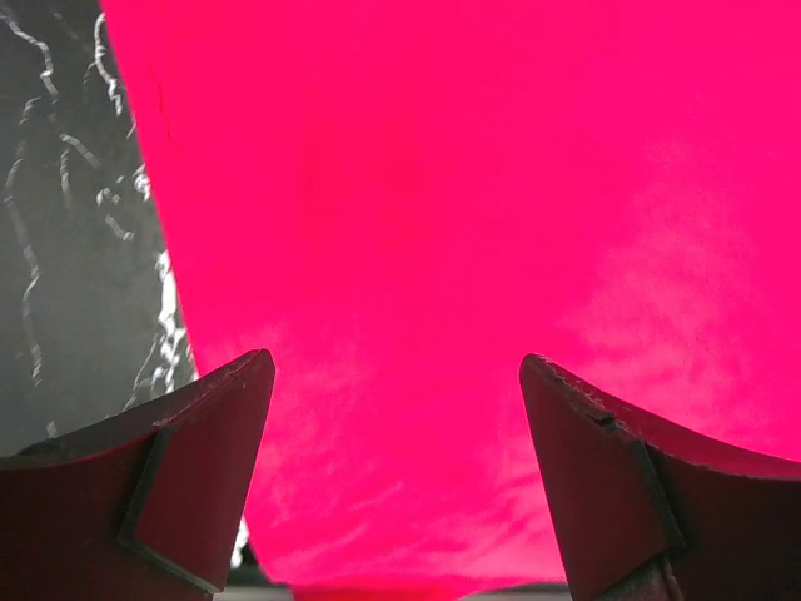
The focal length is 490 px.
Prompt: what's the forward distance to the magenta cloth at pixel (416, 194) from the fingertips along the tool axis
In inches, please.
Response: ~4.0 in

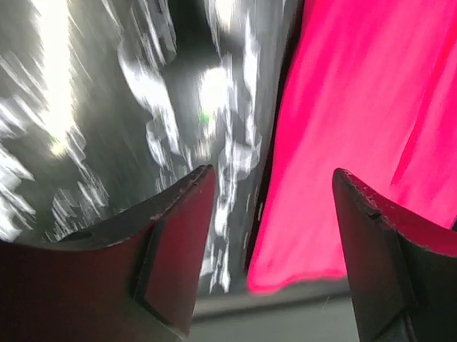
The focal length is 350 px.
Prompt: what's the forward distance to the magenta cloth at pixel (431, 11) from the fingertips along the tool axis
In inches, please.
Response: ~5.1 in

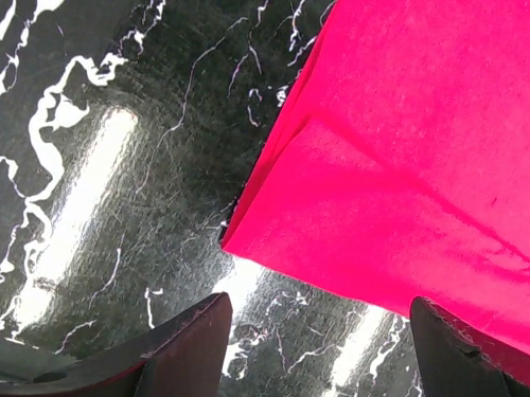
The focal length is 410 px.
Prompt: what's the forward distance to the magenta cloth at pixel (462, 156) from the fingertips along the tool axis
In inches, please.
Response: ~7.1 in

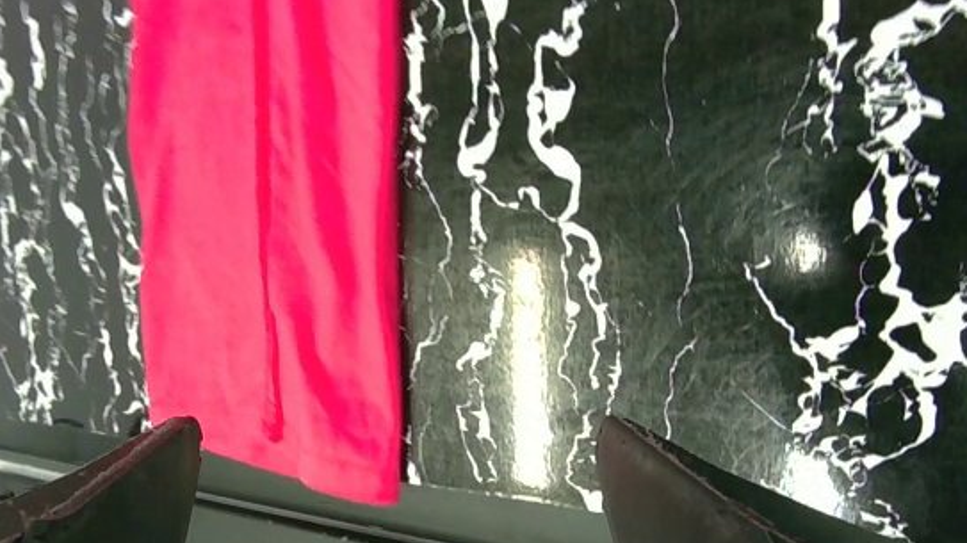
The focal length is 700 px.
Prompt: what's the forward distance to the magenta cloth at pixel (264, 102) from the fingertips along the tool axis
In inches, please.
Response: ~11.8 in

